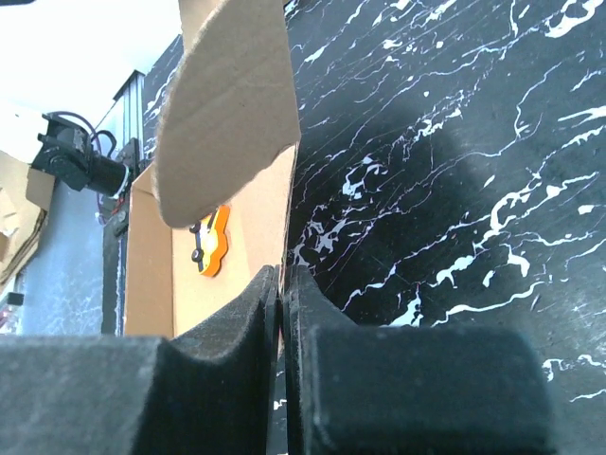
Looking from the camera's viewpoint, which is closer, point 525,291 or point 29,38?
point 525,291

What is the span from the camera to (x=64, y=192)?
89.1cm

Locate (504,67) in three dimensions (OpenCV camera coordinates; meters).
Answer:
(0.152, -0.124, 0.279)

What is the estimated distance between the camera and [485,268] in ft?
0.802

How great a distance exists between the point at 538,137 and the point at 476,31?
11.7cm

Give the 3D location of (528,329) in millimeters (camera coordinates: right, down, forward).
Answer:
(134, 58, 219)

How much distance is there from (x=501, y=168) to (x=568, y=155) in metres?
0.039

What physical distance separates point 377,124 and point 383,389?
331 millimetres

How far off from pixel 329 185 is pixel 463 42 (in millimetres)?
164

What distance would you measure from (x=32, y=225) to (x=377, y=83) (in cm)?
90.9

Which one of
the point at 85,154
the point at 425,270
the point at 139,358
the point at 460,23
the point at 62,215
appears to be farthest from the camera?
the point at 62,215

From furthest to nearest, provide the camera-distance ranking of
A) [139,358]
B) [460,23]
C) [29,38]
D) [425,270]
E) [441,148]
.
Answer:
[29,38]
[460,23]
[441,148]
[425,270]
[139,358]

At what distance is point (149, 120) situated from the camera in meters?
0.689

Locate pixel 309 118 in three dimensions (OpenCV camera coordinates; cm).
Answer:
(0.6, -12.1, 40.2)

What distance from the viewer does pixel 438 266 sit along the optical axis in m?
0.264

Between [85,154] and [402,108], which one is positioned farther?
[85,154]

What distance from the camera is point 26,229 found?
2.970 ft

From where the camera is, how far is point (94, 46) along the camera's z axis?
750mm

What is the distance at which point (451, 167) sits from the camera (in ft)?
0.923

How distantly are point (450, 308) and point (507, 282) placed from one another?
0.040m

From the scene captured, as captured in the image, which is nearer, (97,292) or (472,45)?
(472,45)

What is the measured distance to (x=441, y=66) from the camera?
1.034ft

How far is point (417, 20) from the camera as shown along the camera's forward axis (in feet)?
1.143
